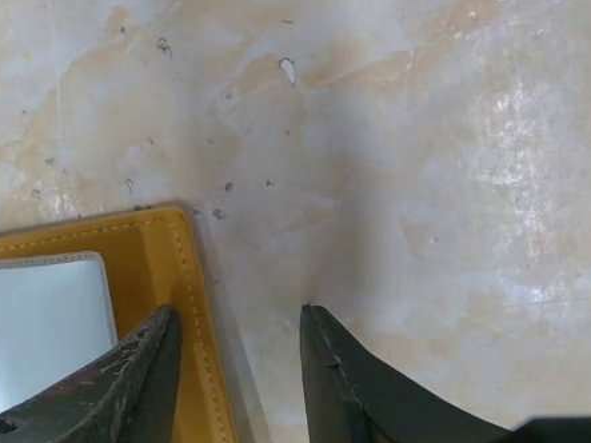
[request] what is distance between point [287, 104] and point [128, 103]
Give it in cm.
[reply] 4.0 centimetres
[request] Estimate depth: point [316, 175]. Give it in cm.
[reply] 14.2 centimetres
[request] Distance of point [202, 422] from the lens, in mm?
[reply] 162 millimetres
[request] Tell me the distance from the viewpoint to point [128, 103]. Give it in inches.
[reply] 5.6 inches
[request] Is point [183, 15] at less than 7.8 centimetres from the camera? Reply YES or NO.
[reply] NO
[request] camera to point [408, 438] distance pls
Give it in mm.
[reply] 67 millimetres
